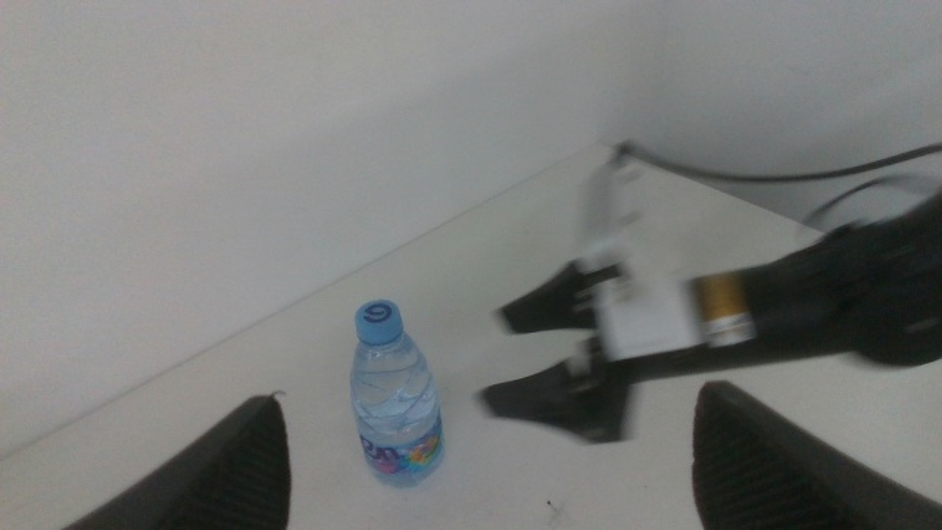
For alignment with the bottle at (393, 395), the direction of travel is left.
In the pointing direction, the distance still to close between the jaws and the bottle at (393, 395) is 313 mm.
